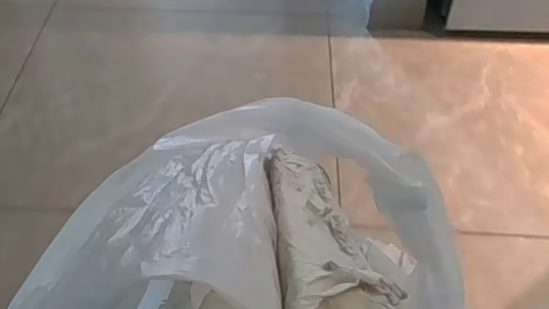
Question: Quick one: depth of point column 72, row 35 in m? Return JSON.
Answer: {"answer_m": 1.35}

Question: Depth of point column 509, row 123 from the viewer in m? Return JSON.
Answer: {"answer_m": 1.19}

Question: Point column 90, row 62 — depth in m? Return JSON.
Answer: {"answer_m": 1.27}

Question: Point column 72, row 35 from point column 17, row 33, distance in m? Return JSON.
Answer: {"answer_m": 0.12}

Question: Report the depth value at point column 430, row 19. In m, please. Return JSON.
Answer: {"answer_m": 1.42}

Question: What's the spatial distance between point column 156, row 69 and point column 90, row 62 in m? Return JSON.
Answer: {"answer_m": 0.14}

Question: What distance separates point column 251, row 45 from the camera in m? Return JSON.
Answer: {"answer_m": 1.34}

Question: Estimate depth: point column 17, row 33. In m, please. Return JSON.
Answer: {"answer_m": 1.34}

